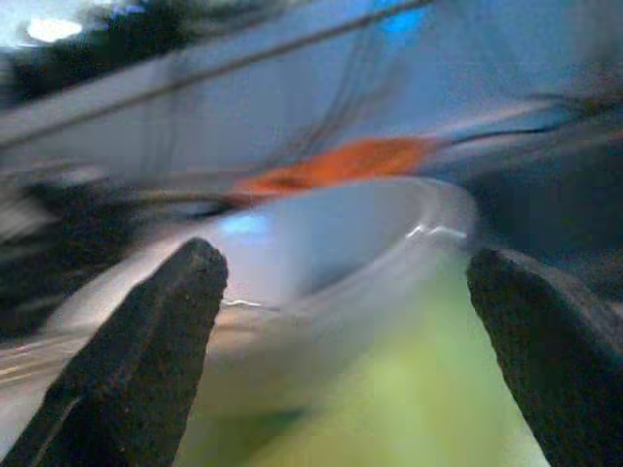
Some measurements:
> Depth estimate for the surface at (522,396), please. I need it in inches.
3.2
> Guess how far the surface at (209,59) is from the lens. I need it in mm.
531
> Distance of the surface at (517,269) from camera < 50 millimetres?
no
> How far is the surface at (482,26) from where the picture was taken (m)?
0.475
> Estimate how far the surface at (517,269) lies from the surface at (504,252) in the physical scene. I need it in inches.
0.4
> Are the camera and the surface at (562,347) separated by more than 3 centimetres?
yes
